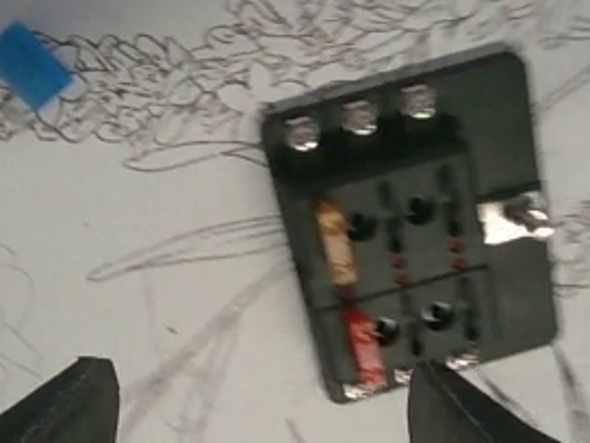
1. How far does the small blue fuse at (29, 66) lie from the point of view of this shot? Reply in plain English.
From the lens, the small blue fuse at (29, 66) is about 204 mm away.
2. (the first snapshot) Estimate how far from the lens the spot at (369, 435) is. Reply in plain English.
Measured from the camera, the spot at (369, 435) is 254 mm away.
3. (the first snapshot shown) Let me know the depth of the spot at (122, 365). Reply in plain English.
Judging by eye, the spot at (122, 365) is 235 mm from the camera.
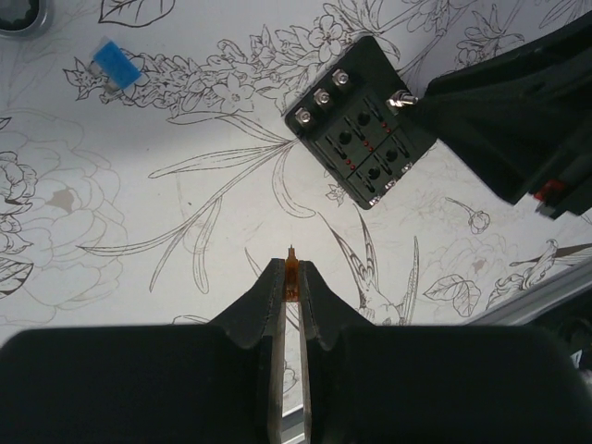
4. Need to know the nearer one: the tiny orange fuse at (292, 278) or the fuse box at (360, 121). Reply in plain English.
Of the fuse box at (360, 121) and the tiny orange fuse at (292, 278), the one nearer the lens is the tiny orange fuse.
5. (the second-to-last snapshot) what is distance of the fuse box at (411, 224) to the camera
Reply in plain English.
The z-distance from the camera to the fuse box at (411, 224) is 212 mm.
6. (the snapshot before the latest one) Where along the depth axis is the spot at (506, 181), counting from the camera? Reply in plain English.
The spot at (506, 181) sits 229 mm from the camera.
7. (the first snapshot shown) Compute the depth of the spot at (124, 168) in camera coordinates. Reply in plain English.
The spot at (124, 168) has a depth from the camera of 217 mm.
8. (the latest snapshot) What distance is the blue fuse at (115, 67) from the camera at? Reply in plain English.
In camera coordinates, the blue fuse at (115, 67) has a depth of 174 mm.
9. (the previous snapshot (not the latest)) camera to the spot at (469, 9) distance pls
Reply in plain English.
From the lens, the spot at (469, 9) is about 219 mm away.
